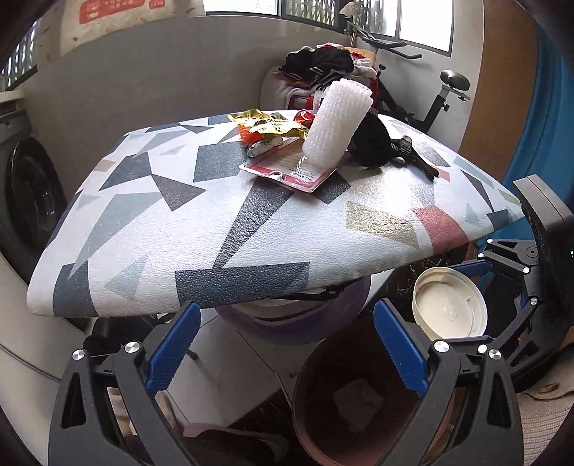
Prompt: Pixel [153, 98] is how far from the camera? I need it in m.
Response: Pixel [153, 98] sits about 0.796 m away.

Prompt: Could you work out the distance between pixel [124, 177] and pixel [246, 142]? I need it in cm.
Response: Best guess: 22.7 cm.

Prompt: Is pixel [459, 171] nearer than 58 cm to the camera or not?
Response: Yes

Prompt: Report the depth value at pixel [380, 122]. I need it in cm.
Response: Somewhere near 30.5 cm.

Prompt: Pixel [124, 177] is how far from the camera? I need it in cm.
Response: Its depth is about 30.3 cm.

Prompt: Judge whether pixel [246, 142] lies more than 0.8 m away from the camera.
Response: No

